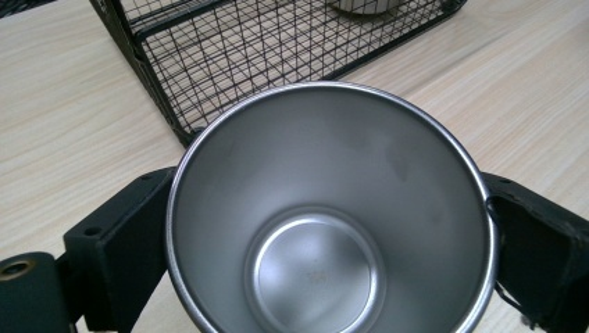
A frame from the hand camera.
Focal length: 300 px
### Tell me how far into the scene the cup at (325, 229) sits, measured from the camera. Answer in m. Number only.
0.120

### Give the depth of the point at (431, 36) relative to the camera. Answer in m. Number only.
0.299

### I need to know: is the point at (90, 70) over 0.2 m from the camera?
yes

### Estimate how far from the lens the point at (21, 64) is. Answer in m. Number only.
0.299

